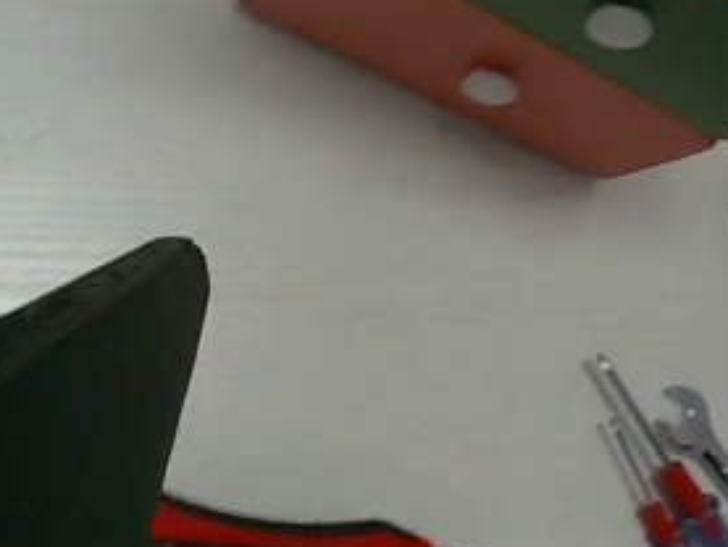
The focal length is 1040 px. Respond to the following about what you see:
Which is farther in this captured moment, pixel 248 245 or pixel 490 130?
pixel 490 130

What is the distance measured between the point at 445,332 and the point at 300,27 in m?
0.131

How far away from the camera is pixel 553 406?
433 millimetres

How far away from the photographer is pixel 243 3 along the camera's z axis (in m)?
0.388

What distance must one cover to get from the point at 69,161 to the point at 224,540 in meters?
0.130

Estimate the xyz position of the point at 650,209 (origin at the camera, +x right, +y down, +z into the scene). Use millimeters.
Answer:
(137, -30, 482)

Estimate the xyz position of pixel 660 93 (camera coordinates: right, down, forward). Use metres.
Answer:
(0.112, -0.067, 0.375)

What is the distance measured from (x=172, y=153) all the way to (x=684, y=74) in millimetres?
184

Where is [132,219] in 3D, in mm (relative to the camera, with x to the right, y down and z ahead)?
(-76, -19, 357)

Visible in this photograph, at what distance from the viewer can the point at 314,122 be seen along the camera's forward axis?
39.7 cm

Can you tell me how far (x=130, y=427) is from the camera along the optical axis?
132 millimetres

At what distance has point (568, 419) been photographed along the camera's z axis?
1.432ft

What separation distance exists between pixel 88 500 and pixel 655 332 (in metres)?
0.386

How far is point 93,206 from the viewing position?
0.351 meters

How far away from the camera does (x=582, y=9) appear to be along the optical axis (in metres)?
0.336

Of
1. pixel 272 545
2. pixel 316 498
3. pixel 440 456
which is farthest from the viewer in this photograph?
pixel 440 456

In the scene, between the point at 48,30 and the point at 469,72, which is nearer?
the point at 48,30

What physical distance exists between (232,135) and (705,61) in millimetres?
171

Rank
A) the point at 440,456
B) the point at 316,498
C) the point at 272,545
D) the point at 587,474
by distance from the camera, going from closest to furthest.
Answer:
the point at 272,545 → the point at 316,498 → the point at 440,456 → the point at 587,474

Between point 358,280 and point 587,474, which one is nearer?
point 358,280

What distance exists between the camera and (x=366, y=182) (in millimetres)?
405

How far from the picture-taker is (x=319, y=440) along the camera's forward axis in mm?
379

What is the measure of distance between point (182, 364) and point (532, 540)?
0.296 metres
